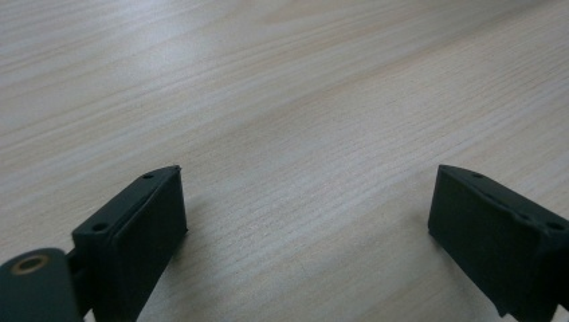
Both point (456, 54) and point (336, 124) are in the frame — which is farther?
point (456, 54)

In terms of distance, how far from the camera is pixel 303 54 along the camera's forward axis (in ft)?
0.470

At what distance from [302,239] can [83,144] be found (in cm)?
9.6

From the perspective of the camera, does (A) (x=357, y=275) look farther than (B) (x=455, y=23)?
No

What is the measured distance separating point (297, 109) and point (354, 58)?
4.3 cm

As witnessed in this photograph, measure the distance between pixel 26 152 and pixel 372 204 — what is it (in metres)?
0.138

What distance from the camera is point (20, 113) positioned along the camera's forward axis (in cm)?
12.5

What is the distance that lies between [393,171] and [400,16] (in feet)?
0.314

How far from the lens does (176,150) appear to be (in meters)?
0.117

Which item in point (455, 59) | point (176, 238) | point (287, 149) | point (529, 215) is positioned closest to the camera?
point (529, 215)

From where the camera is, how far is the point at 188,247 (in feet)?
0.327

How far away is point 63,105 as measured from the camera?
0.127 m

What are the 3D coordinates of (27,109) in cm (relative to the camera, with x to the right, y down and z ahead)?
(-11.2, -2.3, 12.6)

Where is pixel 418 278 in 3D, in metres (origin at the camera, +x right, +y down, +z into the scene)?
(0.044, 0.039, 0.096)

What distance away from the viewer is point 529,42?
0.150 metres

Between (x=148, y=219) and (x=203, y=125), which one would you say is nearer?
(x=148, y=219)

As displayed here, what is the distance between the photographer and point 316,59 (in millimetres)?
142

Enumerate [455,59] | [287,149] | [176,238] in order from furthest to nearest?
[455,59]
[287,149]
[176,238]

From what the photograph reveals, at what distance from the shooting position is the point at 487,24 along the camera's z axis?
156mm

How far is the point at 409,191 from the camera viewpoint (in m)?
0.111

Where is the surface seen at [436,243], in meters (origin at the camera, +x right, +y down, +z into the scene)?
(0.053, 0.029, 0.101)

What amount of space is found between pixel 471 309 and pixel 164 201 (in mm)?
99

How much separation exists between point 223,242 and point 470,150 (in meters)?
0.105
